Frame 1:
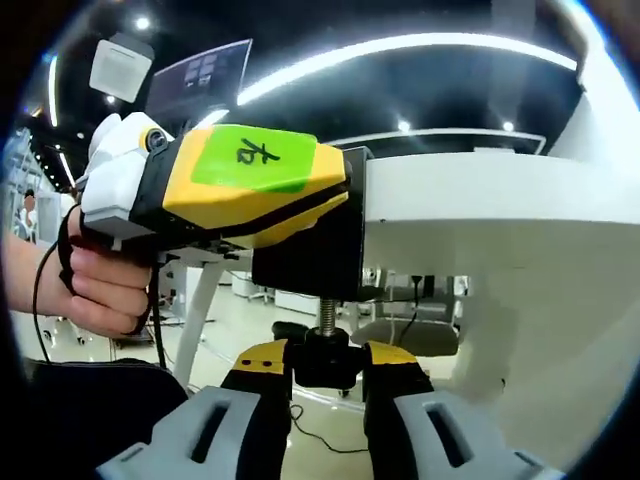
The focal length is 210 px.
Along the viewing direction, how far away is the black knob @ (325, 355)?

~86 mm.

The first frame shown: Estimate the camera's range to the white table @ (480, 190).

~53 mm.

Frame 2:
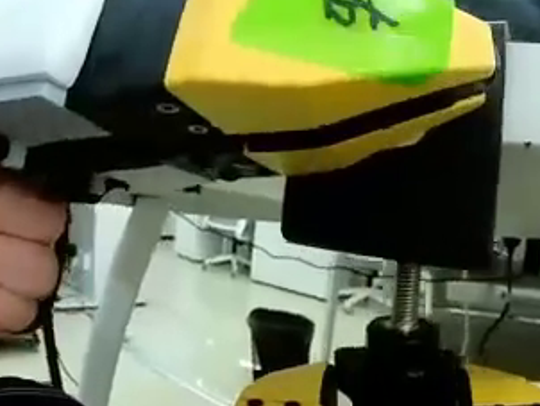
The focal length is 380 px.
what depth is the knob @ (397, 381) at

~85 mm.

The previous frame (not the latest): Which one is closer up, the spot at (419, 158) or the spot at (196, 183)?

The spot at (196, 183).

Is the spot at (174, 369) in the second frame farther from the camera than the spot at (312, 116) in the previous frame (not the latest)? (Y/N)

N.

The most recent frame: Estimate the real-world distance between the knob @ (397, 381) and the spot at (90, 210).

~2010 mm.

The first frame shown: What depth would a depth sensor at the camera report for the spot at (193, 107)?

~624 mm.

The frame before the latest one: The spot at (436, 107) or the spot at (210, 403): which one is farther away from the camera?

The spot at (436, 107).

